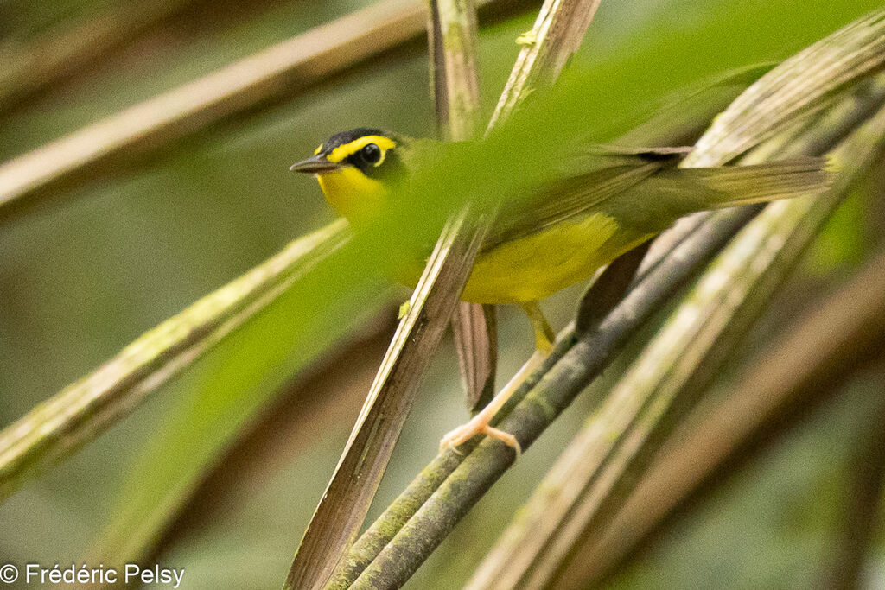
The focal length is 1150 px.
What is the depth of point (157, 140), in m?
0.270
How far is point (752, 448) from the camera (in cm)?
27.1
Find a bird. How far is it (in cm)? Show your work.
Position in the image: (550, 220)
Opposite edges: (352, 225), (824, 189)
Size in the image = sqrt((824 - 352)**2 + (225 - 189)**2) = 473 px
True size ~ 11.2 cm
Depth = focal length * true size / size in the image = 1150 * 11.2 / 473 = 27.2 cm
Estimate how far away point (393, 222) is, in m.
0.134
